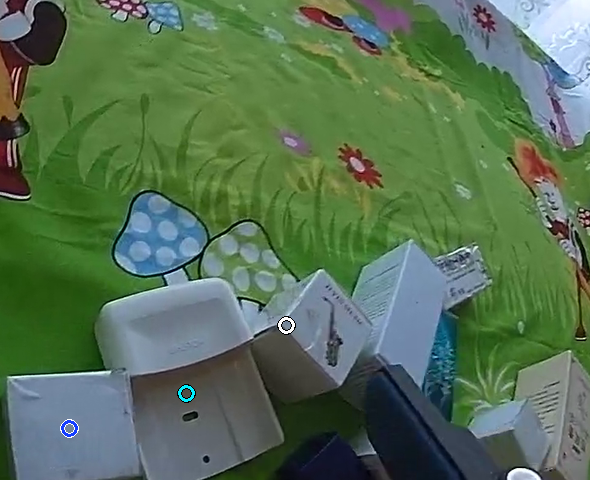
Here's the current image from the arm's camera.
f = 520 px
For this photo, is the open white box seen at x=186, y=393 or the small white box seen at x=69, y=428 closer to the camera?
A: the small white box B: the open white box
A: the small white box
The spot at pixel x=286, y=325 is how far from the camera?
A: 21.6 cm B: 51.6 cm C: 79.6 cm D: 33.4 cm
A: 21.6 cm
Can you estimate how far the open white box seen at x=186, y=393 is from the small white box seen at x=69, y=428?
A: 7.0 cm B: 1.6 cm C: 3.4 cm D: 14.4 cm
A: 7.0 cm
